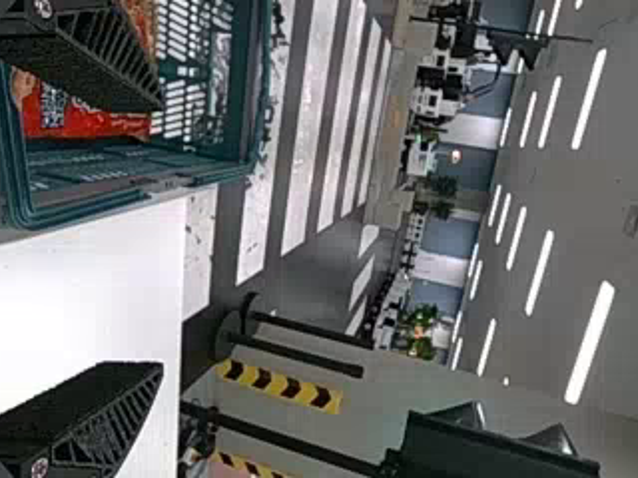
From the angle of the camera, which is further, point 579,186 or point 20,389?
point 579,186

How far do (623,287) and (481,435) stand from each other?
2631 millimetres

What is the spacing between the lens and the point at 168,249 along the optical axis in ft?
2.087

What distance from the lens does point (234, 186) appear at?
2.417 metres

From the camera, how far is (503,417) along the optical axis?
2613mm

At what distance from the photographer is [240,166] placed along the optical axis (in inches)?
18.24

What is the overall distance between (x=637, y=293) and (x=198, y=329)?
10.544ft

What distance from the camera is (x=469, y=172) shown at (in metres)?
14.739

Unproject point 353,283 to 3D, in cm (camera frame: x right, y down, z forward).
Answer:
(58.6, 74.4, 720.9)

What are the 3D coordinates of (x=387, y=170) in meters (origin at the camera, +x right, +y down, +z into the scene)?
(1.131, -1.130, 7.064)

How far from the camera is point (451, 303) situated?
15.561 metres

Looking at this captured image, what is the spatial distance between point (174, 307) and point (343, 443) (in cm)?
220.9

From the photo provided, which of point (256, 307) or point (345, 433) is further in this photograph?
point (256, 307)

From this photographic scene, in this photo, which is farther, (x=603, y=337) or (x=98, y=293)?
(x=603, y=337)

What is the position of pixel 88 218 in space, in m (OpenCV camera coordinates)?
(-0.149, -0.014, 0.282)

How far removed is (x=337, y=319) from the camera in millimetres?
6557

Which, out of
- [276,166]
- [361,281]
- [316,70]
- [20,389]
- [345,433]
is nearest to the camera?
[20,389]

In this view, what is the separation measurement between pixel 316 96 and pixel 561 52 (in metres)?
6.745

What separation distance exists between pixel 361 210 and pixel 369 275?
9.684ft

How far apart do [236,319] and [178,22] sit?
243.3cm

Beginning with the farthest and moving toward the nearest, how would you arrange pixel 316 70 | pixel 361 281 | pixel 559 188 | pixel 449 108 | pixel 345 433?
pixel 449 108, pixel 361 281, pixel 559 188, pixel 316 70, pixel 345 433

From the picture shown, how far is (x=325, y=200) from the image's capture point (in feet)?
14.228

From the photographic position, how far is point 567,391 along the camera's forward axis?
13.473 feet
